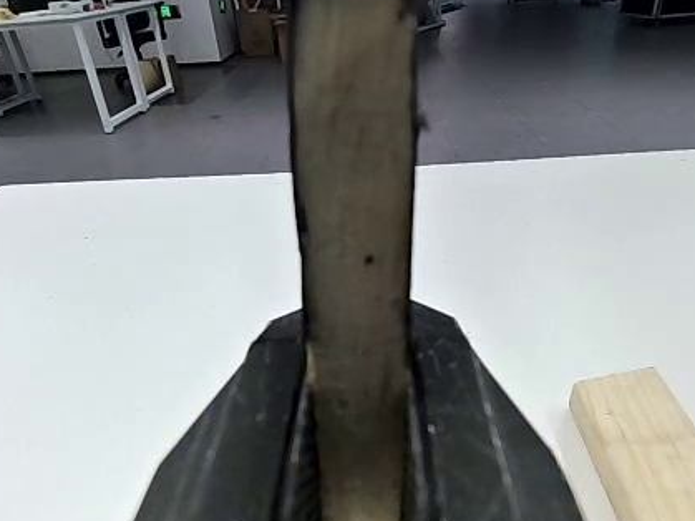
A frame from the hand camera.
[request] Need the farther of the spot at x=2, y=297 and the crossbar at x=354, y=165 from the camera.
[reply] the spot at x=2, y=297
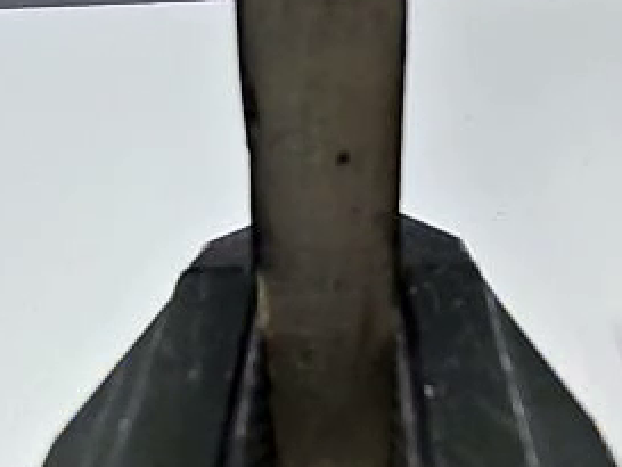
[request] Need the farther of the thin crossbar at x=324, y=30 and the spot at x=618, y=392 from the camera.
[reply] the spot at x=618, y=392
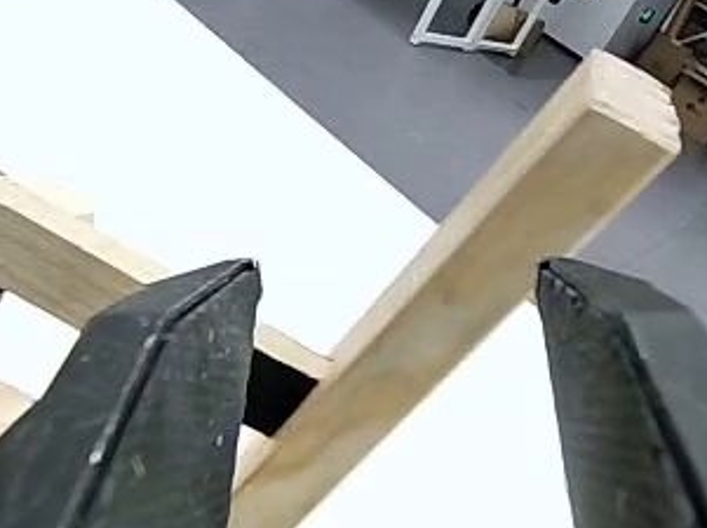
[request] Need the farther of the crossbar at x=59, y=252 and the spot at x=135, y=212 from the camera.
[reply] the spot at x=135, y=212
